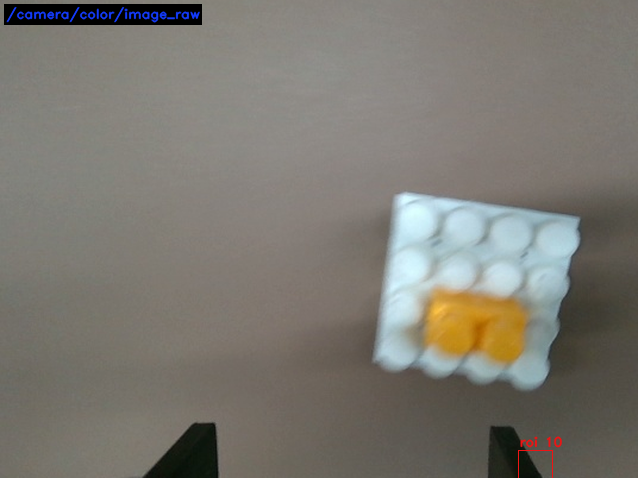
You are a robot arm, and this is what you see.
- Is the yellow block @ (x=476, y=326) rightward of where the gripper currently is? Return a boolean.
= True
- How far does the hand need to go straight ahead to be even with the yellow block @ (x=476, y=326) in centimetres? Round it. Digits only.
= 13
